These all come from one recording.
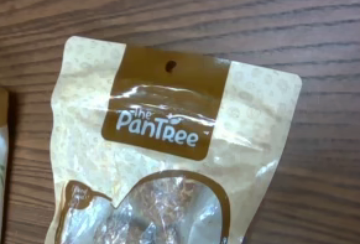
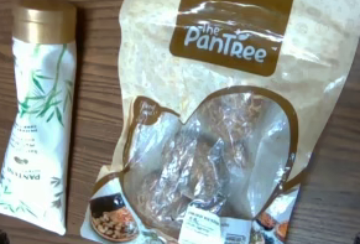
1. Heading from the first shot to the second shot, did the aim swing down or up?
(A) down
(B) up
(A)
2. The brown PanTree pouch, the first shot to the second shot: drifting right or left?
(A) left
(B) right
(B)
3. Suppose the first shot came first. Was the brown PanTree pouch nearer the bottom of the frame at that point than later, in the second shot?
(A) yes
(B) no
(A)
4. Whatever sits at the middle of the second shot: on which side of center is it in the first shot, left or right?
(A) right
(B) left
(B)
